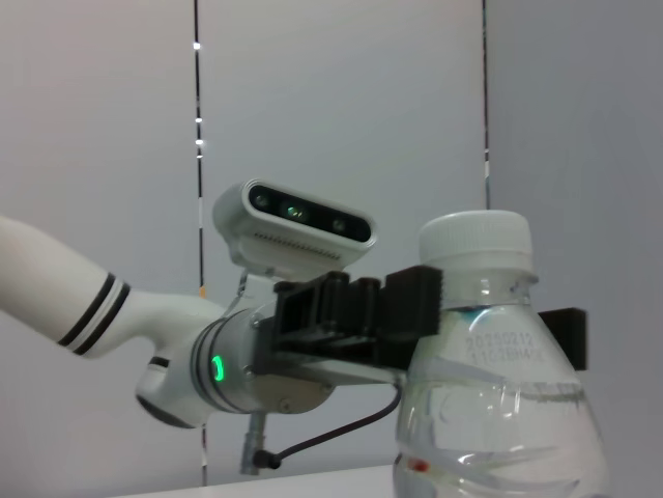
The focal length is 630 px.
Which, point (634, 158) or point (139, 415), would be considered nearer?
point (634, 158)

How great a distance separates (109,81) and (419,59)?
420 mm

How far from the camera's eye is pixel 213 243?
0.817 meters

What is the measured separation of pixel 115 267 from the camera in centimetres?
78.5

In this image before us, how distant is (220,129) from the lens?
823 millimetres

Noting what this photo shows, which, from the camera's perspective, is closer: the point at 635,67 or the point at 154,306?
the point at 154,306

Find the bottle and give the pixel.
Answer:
[497,385]

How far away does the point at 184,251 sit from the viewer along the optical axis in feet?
2.653

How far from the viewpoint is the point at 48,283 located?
1.375 ft

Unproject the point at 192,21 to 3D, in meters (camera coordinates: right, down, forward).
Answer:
(-0.189, -0.296, 0.818)

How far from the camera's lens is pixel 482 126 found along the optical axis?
922 millimetres

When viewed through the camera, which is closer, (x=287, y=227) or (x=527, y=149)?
(x=287, y=227)

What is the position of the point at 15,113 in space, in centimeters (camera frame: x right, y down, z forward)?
(-38.7, -16.4, 75.8)

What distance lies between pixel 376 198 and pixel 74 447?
0.499 meters

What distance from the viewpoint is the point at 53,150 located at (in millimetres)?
768

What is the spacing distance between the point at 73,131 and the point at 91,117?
0.028m

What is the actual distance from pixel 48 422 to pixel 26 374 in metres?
0.064

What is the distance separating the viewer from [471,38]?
0.923 m
